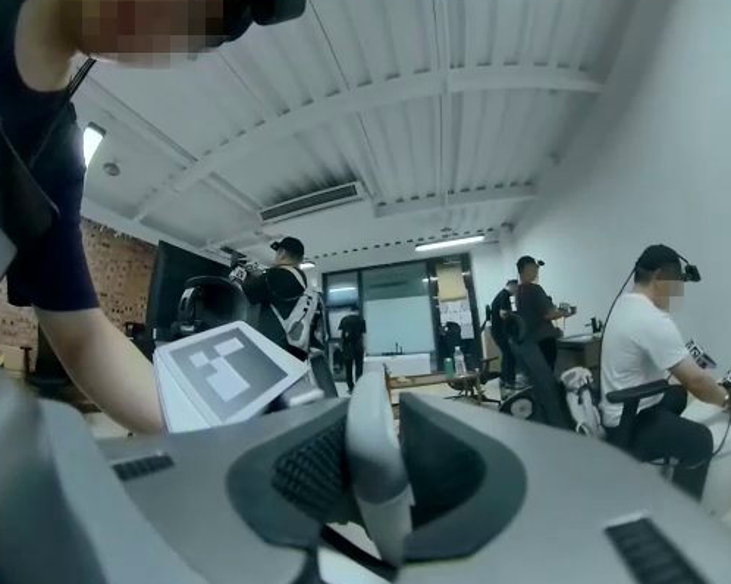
Question: Can you tell me whether point column 407, row 191 or point column 558, row 119 is closer to the camera?
Answer: point column 558, row 119

Question: Distance of point column 254, row 154 from the lens, in m?
Answer: 2.04 m

Question: distance from camera to point column 353, row 119, in m?
Answer: 1.73 m

Question: Say whether point column 449, row 279 sits closer to the lens than point column 175, row 253 does. Yes or no?
Answer: no

Question: Give me the direct distance from point column 353, row 119 to point column 254, row 154. [m]
Answer: 1.14 m

Question: how far point column 558, row 119 from point column 407, row 191
[m]
Answer: 2.05 m

Question: Please give distance of point column 175, row 253 from point column 573, row 222. [m]
Answer: 3.81 m

Question: For this image, determine the depth of point column 573, row 222. [m]
Answer: 1.82 m

